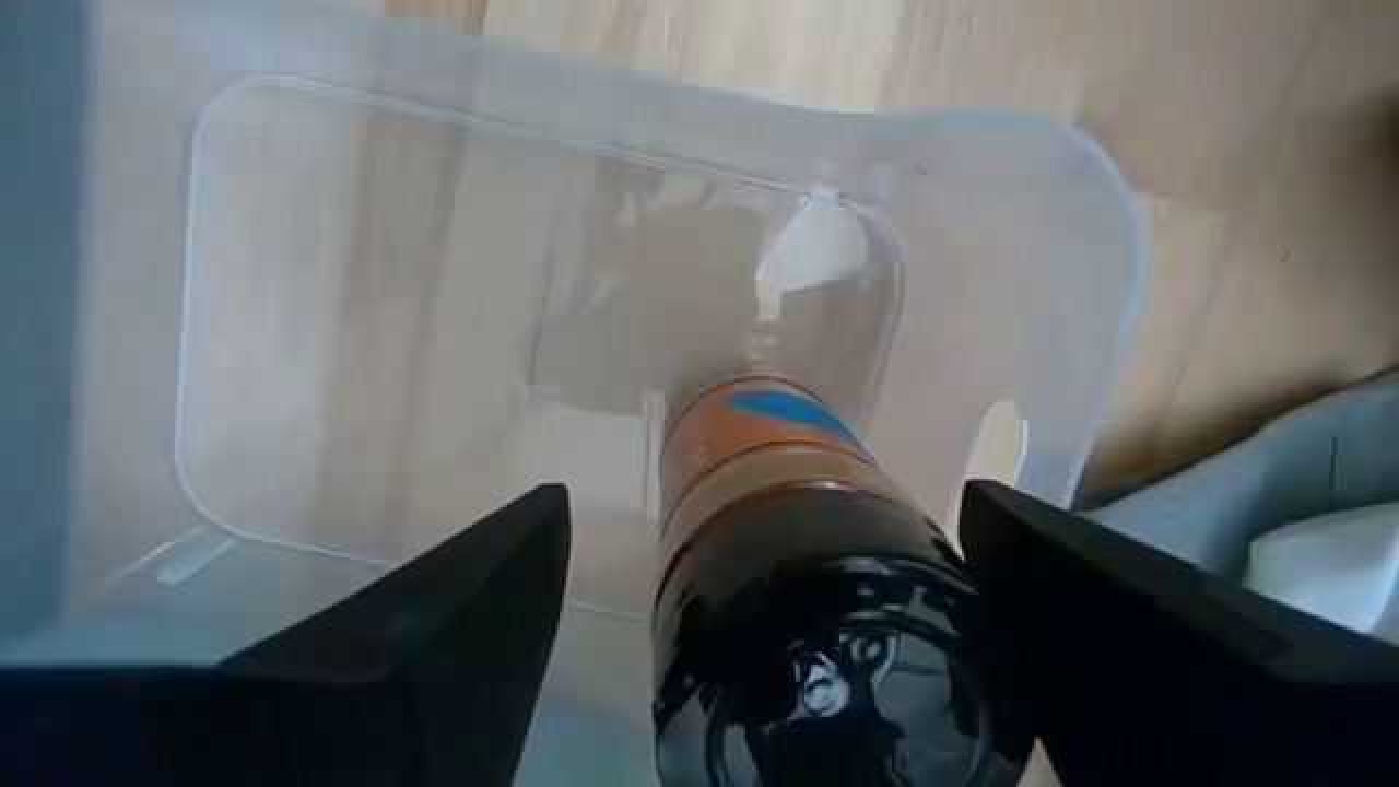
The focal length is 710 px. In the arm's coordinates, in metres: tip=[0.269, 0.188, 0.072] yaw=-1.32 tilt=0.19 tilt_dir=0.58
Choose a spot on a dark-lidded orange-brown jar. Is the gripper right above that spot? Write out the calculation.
Dark-lidded orange-brown jar: at (763, 447)
Spot straight below the gripper: (765, 512)
Error right in the picture ≈ 0.000 m
Error up in the picture ≈ 0.008 m
Picture right, in the arm's axes = (cos(yaw), sin(yaw)) = (cos(-1.32), sin(-1.32)) = (0.248, -0.969)
Picture up, in the arm's axes = (-sin(yaw), cos(yaw)) = (0.969, 0.248)
Move = error right × picture right + error up × picture up = 0.000 × (0.248, -0.969) + 0.008 × (0.969, 0.248) = (0.008, 0.002) m
Goal = tip + move = (0.269, 0.188) + (0.008, 0.002) = (0.277, 0.190) m
Distance to move = √(0.008² + 0.002²) = 0.008 m
Lined up (within 0.02 m)? 0.008 < 0.02, so yes
